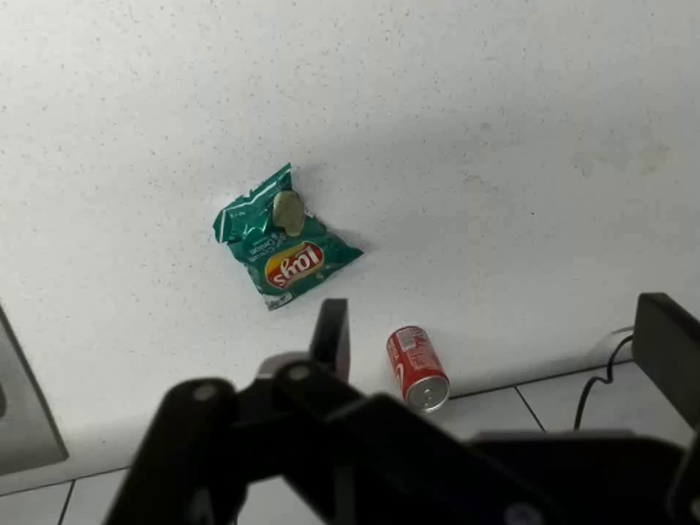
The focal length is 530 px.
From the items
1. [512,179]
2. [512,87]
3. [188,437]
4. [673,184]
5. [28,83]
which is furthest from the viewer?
[673,184]

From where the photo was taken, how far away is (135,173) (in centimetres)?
54.3

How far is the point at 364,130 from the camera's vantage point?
56.1 centimetres

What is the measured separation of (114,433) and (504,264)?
53.4 cm

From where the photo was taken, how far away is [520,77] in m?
0.561

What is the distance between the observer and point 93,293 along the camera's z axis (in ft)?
1.958

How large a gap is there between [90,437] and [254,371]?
213mm

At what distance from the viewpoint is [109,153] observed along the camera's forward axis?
0.530 metres

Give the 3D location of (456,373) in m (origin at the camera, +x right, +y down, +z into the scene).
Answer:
(0.150, 0.157, 0.745)

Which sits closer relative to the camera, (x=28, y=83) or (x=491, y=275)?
(x=28, y=83)

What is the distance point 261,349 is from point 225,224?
0.619 feet

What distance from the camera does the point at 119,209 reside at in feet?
1.831

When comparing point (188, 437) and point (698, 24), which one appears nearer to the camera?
point (188, 437)

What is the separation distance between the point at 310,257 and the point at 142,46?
24.9 centimetres

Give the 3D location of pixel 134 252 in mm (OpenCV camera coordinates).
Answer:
(-226, -11, 582)

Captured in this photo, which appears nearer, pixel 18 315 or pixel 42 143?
pixel 42 143

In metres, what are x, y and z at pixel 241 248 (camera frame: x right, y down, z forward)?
(-0.106, -0.014, 0.536)

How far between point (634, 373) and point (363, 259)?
46.6 cm

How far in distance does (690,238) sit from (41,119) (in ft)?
2.585

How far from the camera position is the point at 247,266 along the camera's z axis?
55.0 cm

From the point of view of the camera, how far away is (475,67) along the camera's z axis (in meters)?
0.549

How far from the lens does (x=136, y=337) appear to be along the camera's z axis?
2.069 ft

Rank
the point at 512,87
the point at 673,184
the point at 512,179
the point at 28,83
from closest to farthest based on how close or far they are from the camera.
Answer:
the point at 28,83, the point at 512,87, the point at 512,179, the point at 673,184
